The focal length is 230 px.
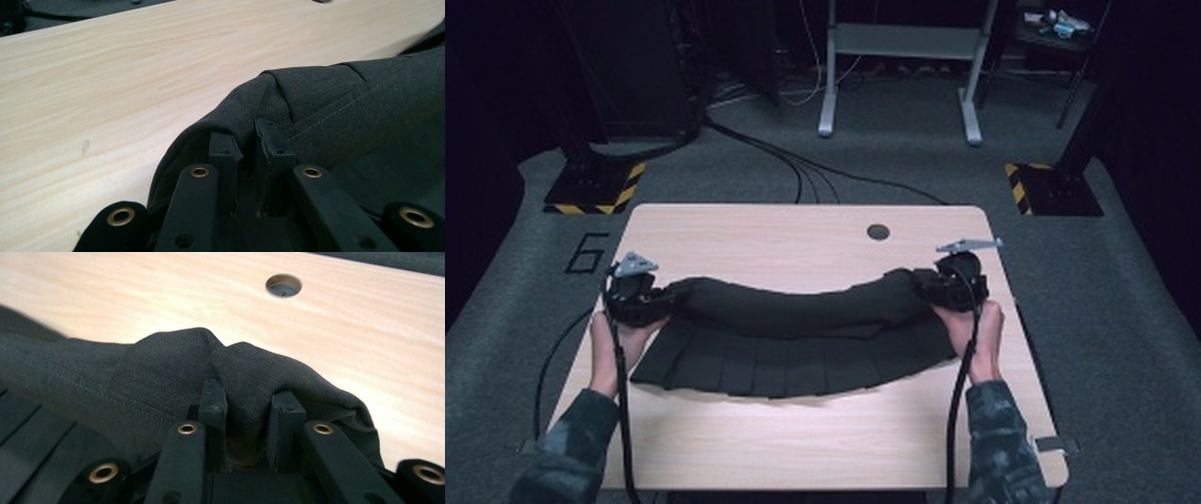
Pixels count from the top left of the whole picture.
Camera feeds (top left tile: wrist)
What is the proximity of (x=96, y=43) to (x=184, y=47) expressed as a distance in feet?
0.397

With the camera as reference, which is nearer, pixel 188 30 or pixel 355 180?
pixel 355 180

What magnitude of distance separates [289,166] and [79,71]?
297 millimetres

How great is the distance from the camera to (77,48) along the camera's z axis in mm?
303

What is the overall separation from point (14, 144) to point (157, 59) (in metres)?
0.177

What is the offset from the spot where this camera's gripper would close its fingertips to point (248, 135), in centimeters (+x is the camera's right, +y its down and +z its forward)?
(0.4, -0.3, 0.1)

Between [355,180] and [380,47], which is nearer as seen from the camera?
[355,180]

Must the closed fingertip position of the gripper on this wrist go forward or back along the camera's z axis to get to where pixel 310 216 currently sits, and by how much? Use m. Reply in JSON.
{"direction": "back", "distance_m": 0.054}

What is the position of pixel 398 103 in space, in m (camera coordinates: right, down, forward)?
(0.129, -0.017, 0.166)

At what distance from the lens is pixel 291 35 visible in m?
0.349

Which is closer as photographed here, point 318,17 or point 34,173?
point 34,173

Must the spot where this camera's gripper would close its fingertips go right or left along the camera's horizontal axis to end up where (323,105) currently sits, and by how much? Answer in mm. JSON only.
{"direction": "right", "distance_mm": 61}

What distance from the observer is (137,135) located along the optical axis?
236 mm

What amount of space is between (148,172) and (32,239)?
10.0 cm

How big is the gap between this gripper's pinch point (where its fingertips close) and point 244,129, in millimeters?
6

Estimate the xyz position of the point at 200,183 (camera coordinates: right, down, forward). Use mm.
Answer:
(-7, 17, 68)

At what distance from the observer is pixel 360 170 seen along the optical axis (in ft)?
0.761

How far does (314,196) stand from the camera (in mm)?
62

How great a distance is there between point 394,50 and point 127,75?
0.390 metres

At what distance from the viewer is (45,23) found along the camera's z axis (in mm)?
1297

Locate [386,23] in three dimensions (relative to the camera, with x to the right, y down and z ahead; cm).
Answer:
(28.0, -17.5, 38.5)

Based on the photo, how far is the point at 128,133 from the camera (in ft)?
0.778

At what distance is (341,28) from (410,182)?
0.841ft

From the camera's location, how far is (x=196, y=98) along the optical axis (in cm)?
26.9

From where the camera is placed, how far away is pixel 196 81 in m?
0.284
